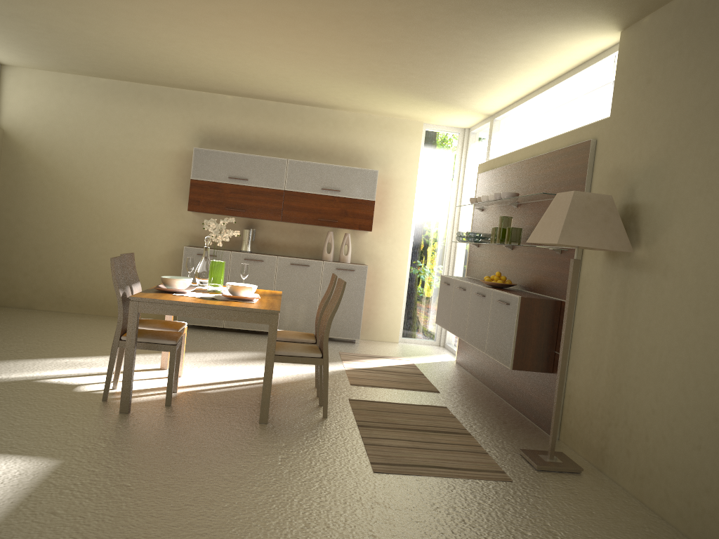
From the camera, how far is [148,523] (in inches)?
107

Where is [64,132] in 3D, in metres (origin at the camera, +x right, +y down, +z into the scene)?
(-3.70, -1.72, 7.80)

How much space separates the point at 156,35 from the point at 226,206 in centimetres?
245

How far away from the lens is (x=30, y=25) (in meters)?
5.86

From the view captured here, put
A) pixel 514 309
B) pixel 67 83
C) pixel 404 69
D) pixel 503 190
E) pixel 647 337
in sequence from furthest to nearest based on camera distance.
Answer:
pixel 67 83 > pixel 503 190 > pixel 404 69 > pixel 514 309 > pixel 647 337

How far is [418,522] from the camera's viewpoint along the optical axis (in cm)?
302

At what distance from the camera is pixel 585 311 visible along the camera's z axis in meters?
4.50

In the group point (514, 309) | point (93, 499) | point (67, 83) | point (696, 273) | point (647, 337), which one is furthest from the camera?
point (67, 83)

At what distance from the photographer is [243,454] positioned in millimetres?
3668

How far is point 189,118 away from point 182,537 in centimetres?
631

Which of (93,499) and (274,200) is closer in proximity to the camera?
(93,499)

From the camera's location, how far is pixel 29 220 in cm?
781

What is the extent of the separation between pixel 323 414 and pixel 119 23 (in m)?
3.84

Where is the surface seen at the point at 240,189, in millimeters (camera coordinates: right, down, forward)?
(-1481, -1001, 7750)

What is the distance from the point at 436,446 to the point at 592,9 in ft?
10.1

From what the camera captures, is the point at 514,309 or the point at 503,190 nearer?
the point at 514,309

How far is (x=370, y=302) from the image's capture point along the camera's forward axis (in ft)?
27.4

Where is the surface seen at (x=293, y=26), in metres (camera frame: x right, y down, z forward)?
(-0.54, -1.98, 5.06)

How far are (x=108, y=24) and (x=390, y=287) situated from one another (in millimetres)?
4577

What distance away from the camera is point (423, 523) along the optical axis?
301cm

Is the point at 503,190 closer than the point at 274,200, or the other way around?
the point at 503,190

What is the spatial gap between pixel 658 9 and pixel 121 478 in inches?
165

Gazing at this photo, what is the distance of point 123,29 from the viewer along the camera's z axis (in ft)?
18.5
